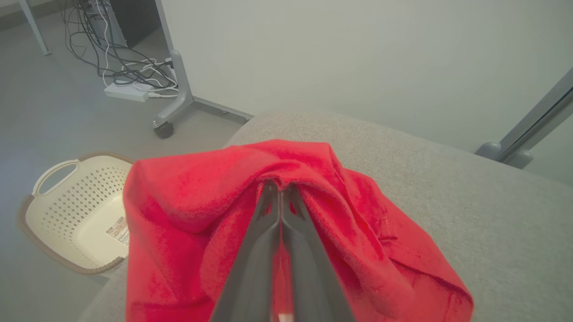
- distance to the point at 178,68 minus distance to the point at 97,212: 8.1 in
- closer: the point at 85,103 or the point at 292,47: the point at 292,47
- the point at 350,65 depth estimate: 22.1 in
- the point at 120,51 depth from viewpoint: 47.6 in
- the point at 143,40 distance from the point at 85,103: 25.5 in
